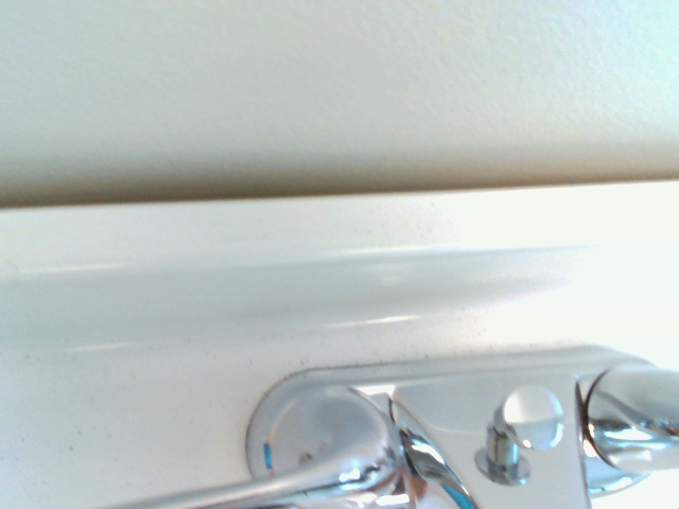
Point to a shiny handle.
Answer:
[288,486]

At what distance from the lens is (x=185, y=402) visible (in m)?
0.206

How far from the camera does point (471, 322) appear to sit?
23.2 centimetres

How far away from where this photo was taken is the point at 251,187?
21.9 centimetres

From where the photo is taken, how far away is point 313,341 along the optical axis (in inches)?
8.61
